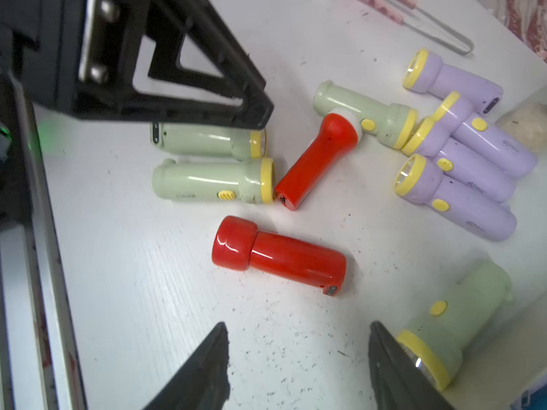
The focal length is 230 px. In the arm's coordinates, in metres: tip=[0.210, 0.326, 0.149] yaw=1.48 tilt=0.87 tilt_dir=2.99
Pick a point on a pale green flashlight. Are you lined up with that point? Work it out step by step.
Pale green flashlight: at (449, 320)
Where the gripper would land, going straight down: (289, 319)
Error right in the picture ~ 0.135 m
Error up in the picture ~ 0.002 m
Picture right, in the arm's axes = (cos(yaw), sin(yaw)) = (cos(1.48), sin(1.48)) = (0.091, 0.996)
Picture up, in the arm's axes = (-sin(yaw), cos(yaw)) = (-0.996, 0.091)
Move = error right * picture right + error up * picture up = 0.135 * (0.091, 0.996) + 0.002 * (-0.996, 0.091) = (0.010, 0.135) m
New position = tip + move = (0.210, 0.326) + (0.010, 0.135) = (0.220, 0.461) m
Distance to move = sqrt(0.010**2 + 0.135**2) = 0.135 m
Lined up (within 0.02 m)? 0.135 >= 0.02, so no
